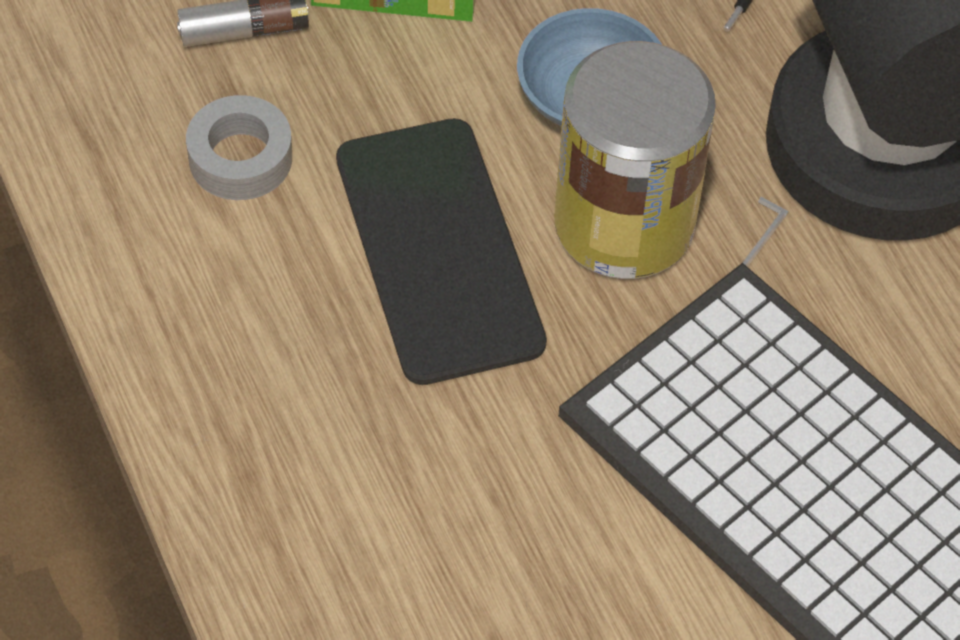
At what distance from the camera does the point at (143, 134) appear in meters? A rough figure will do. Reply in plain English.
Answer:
The depth at the point at (143, 134) is 1.3 m.
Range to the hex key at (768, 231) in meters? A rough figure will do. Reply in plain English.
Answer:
From where the picture was taken, the hex key at (768, 231) is about 1.2 m away.
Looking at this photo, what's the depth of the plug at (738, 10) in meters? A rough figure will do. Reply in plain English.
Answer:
By my estimate, the plug at (738, 10) is 1.3 m from the camera.
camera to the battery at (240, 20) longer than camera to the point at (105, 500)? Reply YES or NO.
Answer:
NO
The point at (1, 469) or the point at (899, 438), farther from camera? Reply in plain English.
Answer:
Of the two, the point at (1, 469) and the point at (899, 438), the farther is the point at (1, 469).
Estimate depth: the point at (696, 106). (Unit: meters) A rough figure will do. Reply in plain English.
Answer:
Looking through the camera, the point at (696, 106) is about 1.1 m away.
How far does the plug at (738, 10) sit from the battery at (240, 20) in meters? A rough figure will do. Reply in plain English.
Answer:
Measured in 3D, the distance from the battery at (240, 20) to the plug at (738, 10) is 0.3 m.
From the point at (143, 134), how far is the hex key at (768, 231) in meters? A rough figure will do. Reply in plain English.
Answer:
From the point at (143, 134) to the hex key at (768, 231) it is 0.3 m.
